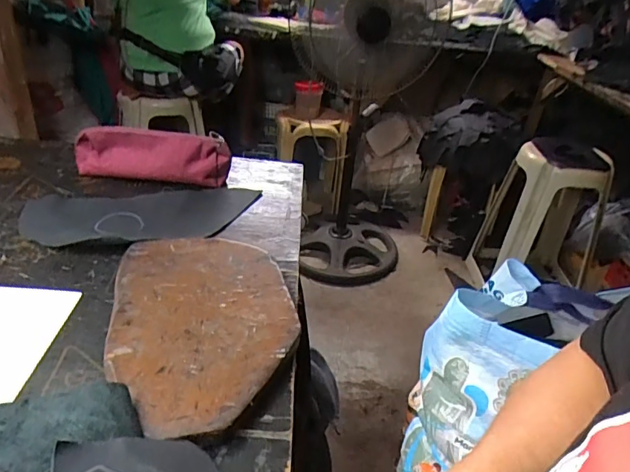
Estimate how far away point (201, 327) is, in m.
0.474
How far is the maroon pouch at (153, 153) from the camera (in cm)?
77.2
